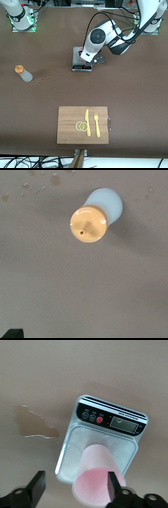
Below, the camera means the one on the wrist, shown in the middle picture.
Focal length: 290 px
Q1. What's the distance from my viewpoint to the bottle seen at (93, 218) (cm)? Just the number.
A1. 40.9

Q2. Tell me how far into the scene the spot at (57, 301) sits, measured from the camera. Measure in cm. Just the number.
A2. 66.1

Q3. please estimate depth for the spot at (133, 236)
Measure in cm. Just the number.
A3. 57.3

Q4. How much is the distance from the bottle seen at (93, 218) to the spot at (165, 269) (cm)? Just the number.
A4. 24.6

